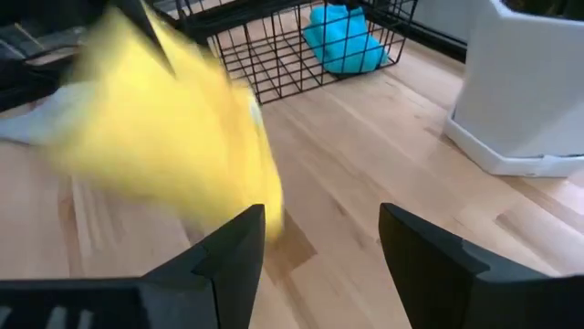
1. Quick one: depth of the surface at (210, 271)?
6.0 cm
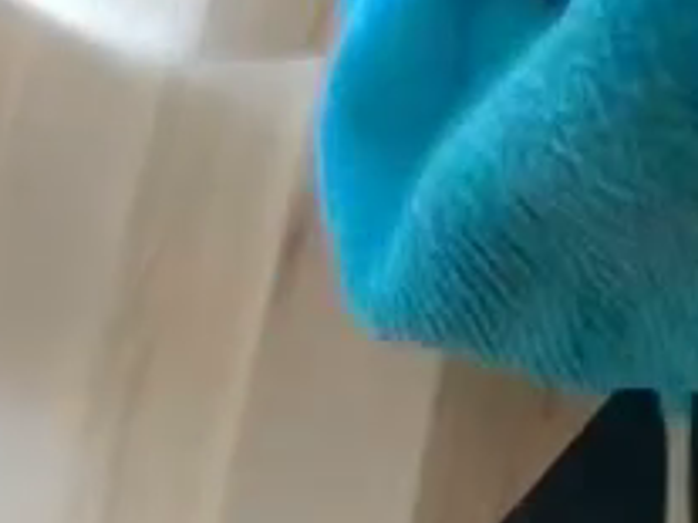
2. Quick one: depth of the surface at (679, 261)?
14.3 cm
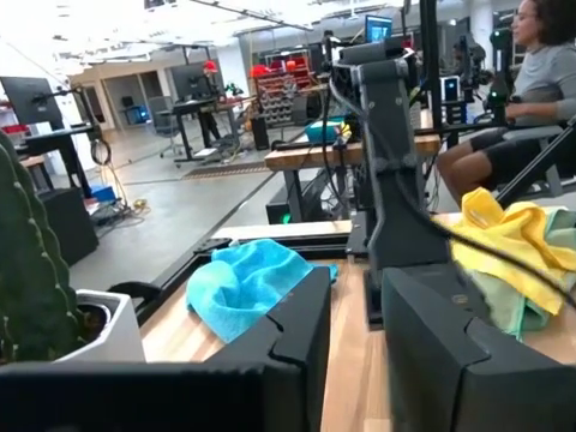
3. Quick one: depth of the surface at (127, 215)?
422.6 cm
